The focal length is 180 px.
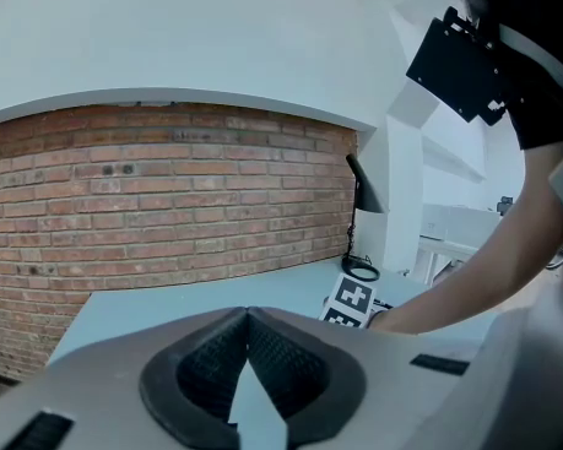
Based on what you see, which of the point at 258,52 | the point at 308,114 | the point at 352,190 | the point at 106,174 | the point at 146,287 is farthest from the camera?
the point at 352,190

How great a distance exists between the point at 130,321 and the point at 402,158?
4.316ft

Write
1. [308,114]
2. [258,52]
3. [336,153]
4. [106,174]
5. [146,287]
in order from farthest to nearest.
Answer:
[336,153] > [308,114] > [146,287] > [258,52] > [106,174]

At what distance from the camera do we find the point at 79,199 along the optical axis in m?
0.39

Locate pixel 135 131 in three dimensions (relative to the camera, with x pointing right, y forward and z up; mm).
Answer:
(-472, 450, 310)

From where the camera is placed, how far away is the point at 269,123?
679 mm

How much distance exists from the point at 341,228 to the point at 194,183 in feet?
2.46

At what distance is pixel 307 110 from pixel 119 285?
3.166 ft

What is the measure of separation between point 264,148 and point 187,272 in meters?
0.57

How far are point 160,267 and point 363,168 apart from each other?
1.05 m

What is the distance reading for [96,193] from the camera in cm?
42.2

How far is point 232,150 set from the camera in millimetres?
629

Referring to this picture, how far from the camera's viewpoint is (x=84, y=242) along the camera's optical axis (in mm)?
422

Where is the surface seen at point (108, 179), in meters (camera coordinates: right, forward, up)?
(-0.561, 0.437, 0.146)

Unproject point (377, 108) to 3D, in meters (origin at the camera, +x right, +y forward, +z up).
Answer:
(0.488, 0.787, 0.554)

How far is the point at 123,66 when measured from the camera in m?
0.29

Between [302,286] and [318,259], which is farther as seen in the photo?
[318,259]

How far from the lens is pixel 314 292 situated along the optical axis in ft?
2.19

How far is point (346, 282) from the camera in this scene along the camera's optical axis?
29.4 cm

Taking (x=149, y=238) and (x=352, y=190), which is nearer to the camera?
(x=149, y=238)

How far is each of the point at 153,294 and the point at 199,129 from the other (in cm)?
61.1

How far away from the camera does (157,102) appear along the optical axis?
17.69 inches
